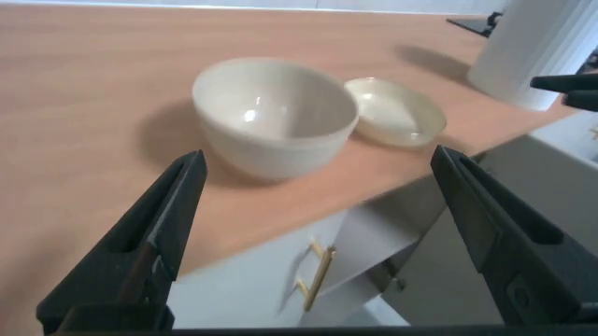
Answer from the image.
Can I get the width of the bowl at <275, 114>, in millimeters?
Just about 131mm.
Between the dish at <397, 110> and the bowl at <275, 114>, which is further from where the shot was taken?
The dish.
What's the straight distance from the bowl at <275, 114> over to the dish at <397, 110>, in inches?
Approximately 8.1in.
